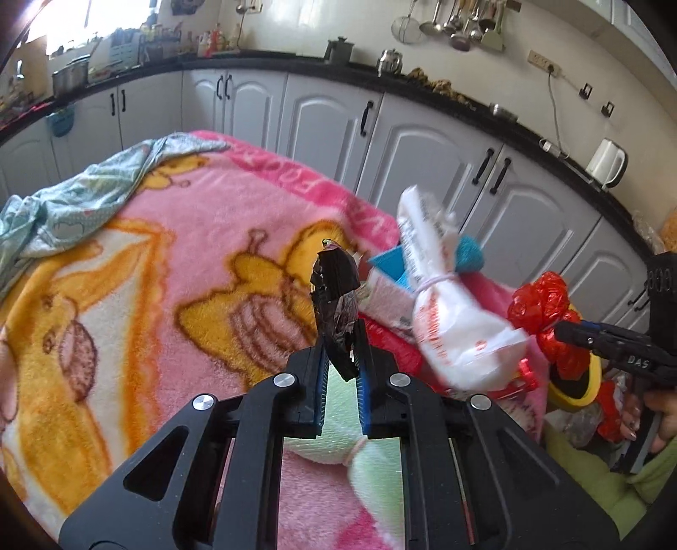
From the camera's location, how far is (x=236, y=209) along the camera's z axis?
0.30 m

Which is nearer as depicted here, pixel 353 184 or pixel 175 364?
pixel 175 364

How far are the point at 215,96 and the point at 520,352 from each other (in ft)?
4.78

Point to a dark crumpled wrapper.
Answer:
[334,288]

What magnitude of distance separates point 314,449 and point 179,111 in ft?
5.68

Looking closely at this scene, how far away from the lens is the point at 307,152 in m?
0.94

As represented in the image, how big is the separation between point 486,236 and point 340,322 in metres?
0.81

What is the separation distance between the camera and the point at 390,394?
73 mm

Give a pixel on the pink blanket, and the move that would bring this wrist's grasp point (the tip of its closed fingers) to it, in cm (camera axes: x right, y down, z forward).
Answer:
[212, 212], offset (-15.5, -10.5, 15.8)

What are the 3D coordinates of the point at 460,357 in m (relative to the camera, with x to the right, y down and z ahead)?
(0.072, 0.052, 0.137)

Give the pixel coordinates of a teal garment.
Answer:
(64, 212)

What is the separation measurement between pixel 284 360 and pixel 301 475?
8.8 centimetres

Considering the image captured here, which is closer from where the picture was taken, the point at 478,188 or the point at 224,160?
the point at 224,160

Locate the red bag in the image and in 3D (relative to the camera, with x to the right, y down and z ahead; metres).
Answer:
[546,301], at (0.187, 0.029, 0.179)

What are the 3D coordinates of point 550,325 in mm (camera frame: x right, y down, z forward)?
(188, 50, 170)

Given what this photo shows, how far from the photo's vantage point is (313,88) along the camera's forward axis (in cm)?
76.1

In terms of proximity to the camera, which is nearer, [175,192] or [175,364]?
[175,364]

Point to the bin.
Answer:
[588,381]

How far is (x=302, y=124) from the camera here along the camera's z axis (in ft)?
2.87

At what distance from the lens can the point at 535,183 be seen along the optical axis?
1.847 ft

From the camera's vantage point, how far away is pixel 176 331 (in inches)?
6.97

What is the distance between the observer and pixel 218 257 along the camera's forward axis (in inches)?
9.49
